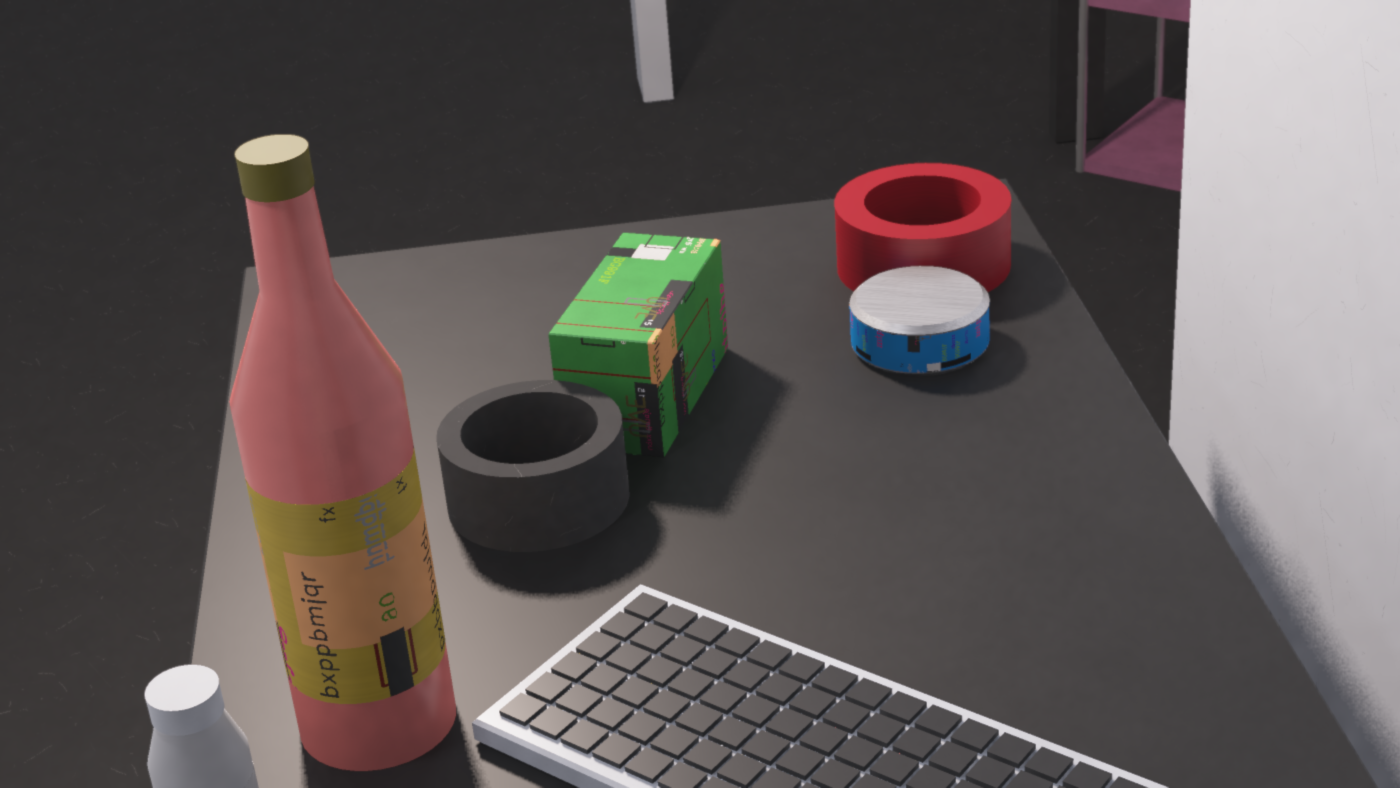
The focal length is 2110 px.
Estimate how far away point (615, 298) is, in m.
1.224
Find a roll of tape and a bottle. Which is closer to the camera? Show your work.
Roll of tape: pixel (538, 490), depth ≈ 112.2 cm
Bottle: pixel (334, 490), depth ≈ 91.5 cm
Comparison: 91.5 < 112.2
Closer: bottle
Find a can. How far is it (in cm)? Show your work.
Position in the image: (920, 321)
Edges: (850, 321), (989, 321)
Apparent size = 989 − 850 = 139 px
Real size ≈ 8.3 cm
Depth = focal length × real size ÷ apparent size = 2110 × 8.3 ÷ 139 = 126.0 cm
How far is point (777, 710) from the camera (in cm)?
98.7
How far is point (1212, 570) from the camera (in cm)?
108.3
